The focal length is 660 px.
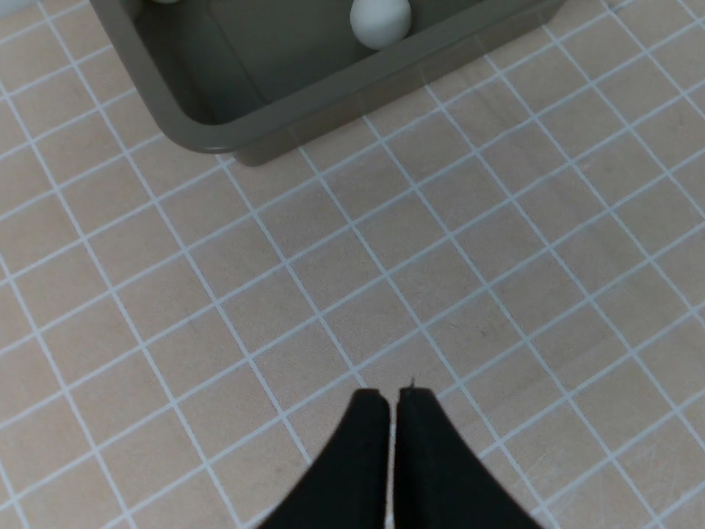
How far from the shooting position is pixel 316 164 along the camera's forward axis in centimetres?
43.2

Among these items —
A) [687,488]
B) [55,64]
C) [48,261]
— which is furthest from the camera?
[55,64]

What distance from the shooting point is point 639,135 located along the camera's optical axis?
437 mm

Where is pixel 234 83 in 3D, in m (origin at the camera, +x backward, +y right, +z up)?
(-0.450, -0.079, 0.121)

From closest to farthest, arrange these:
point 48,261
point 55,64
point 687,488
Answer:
1. point 687,488
2. point 48,261
3. point 55,64

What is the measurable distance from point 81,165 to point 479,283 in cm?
26.3

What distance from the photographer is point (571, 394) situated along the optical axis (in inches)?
15.07

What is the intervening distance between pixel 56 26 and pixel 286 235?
0.222 metres

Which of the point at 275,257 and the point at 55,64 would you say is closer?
the point at 275,257

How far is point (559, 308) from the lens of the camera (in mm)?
399

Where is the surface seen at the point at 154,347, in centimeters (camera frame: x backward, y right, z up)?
(-39.4, -11.6, -4.9)

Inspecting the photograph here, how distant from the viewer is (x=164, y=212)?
1.384 ft

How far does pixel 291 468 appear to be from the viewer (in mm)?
371

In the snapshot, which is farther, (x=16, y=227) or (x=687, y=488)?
(x=16, y=227)

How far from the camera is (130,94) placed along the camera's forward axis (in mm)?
449

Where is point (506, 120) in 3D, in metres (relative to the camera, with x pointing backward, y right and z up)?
(-0.441, 0.103, 0.097)

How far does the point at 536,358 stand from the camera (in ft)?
1.277

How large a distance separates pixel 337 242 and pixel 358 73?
0.361ft

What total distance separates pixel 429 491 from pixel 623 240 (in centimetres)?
37.2

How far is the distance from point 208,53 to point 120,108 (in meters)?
0.069

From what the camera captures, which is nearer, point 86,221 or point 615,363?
point 615,363

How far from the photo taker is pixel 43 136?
1.443 feet

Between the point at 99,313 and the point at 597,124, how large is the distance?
339 mm
